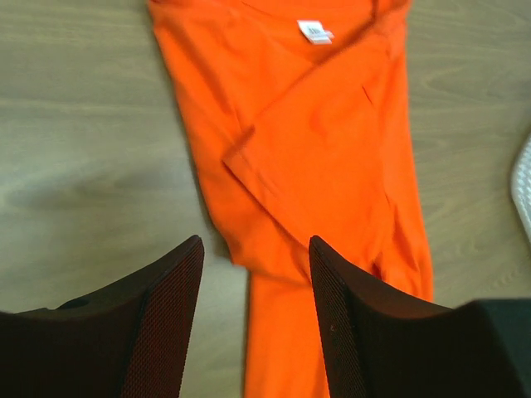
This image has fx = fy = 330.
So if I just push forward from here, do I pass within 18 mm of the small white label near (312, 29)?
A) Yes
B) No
B
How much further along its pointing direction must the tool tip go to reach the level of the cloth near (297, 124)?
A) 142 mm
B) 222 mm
A
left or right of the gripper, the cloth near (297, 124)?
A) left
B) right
B
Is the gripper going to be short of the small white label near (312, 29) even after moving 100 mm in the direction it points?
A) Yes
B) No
A
